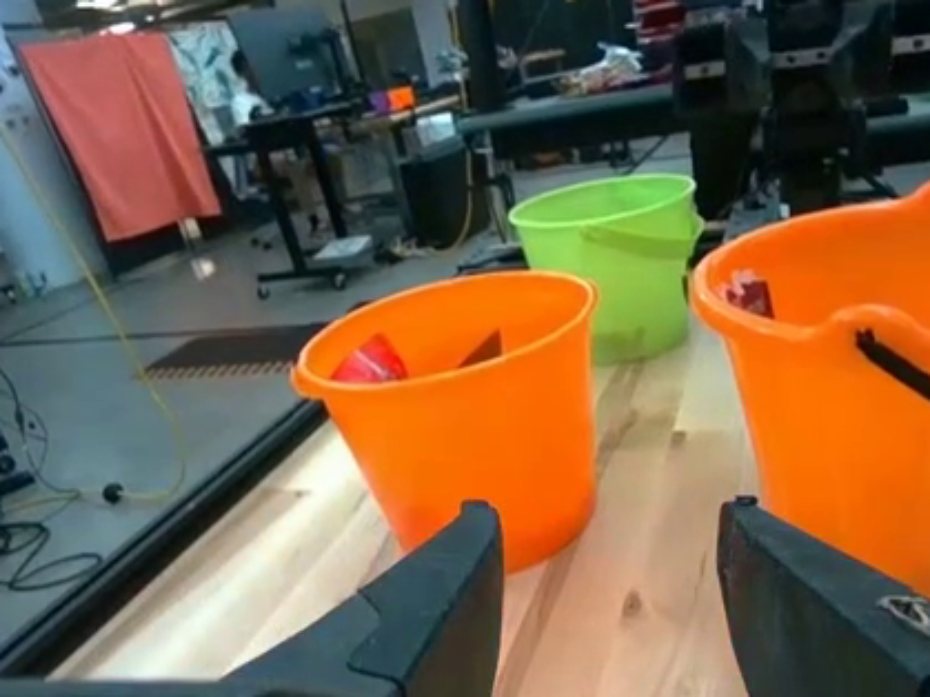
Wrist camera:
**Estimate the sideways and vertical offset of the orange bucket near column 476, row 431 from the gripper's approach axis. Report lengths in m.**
left 0.042 m, down 0.061 m

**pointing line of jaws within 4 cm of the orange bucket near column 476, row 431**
no

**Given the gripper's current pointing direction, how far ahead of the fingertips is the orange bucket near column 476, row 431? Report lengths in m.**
approximately 0.192 m

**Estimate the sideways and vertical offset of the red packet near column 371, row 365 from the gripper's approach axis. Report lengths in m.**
left 0.104 m, down 0.054 m

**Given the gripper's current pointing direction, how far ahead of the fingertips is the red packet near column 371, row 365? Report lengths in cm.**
approximately 26.9 cm

